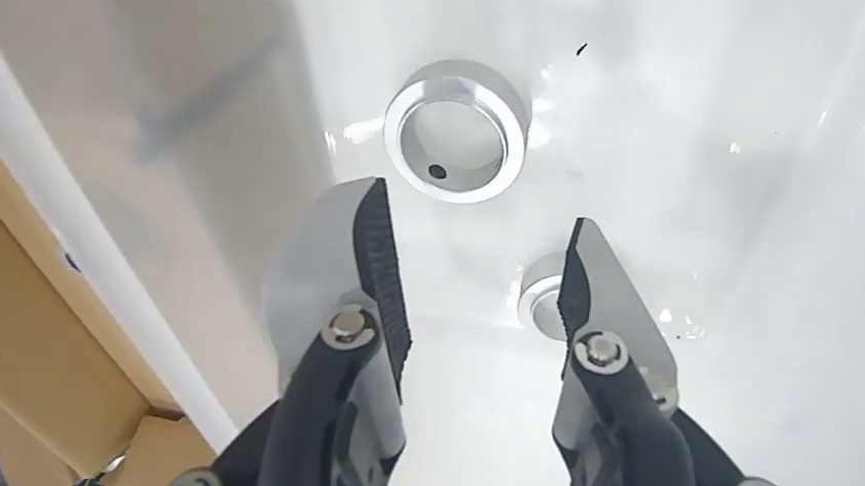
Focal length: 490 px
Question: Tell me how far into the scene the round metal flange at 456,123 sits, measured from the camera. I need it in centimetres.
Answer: Approximately 17.4 cm.

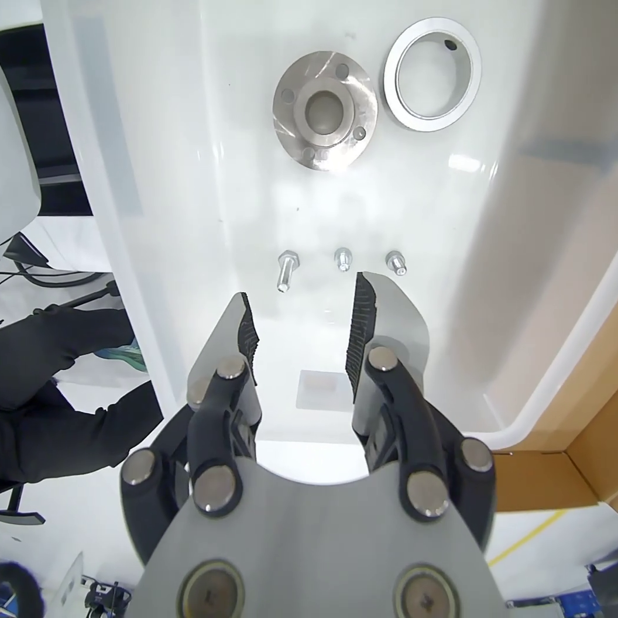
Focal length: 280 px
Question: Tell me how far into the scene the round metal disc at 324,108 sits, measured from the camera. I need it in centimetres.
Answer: Approximately 13.8 cm.

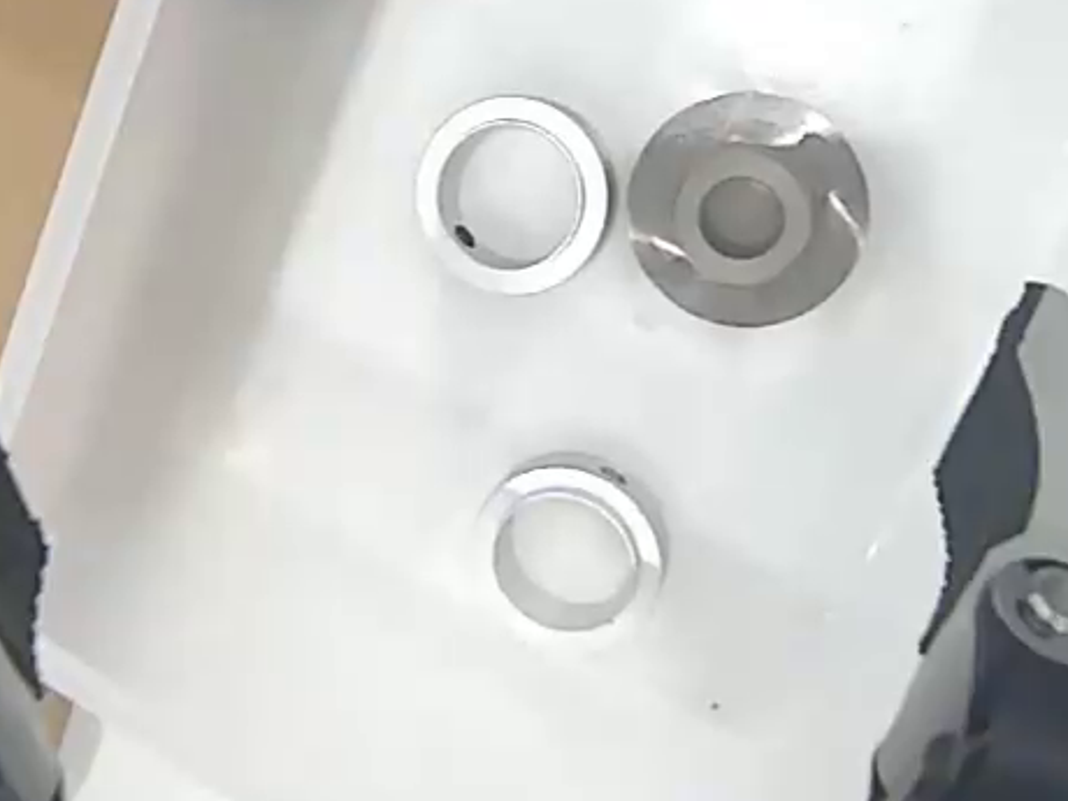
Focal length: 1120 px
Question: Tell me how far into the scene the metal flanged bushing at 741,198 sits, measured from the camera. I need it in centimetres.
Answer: Approximately 25.1 cm.

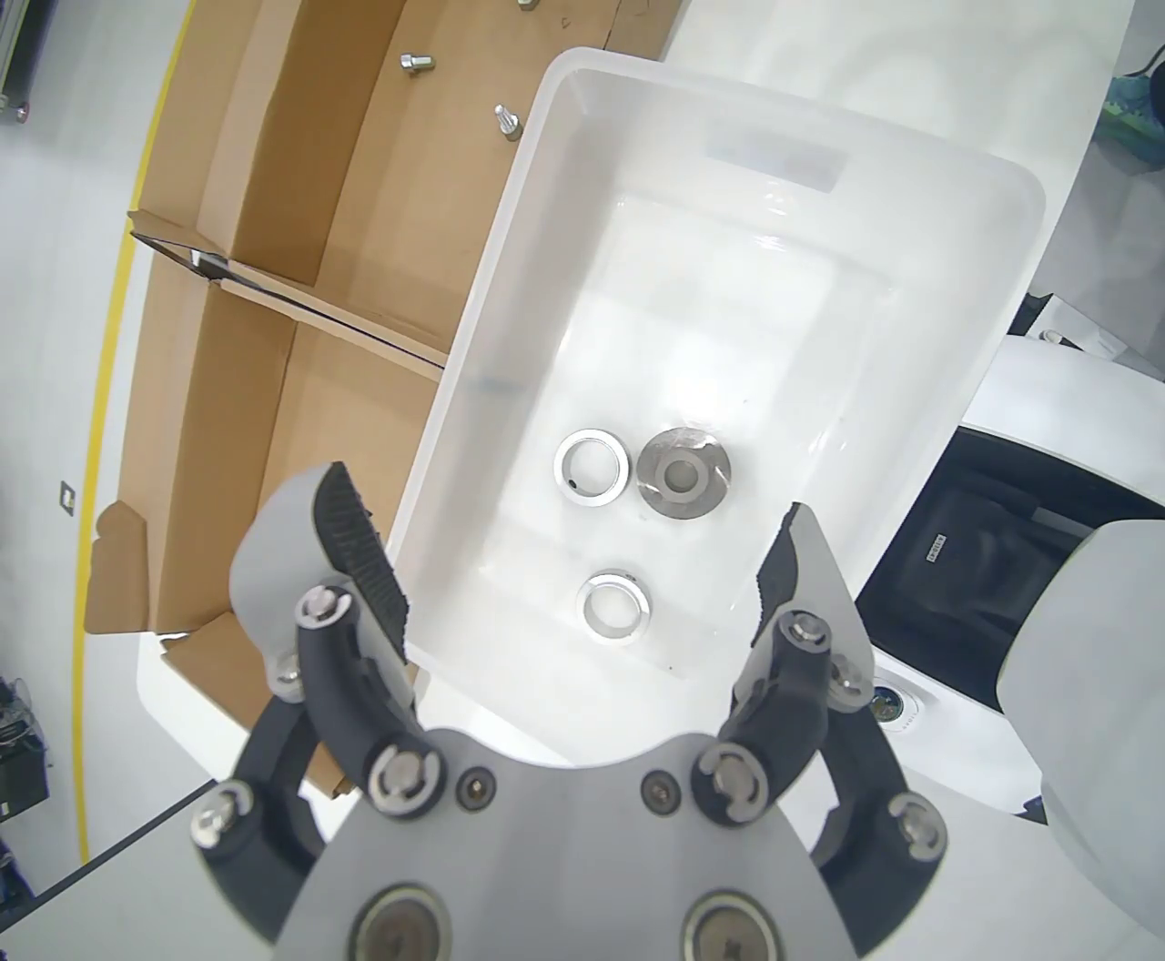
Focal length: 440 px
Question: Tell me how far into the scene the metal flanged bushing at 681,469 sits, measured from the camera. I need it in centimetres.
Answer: Approximately 25.1 cm.

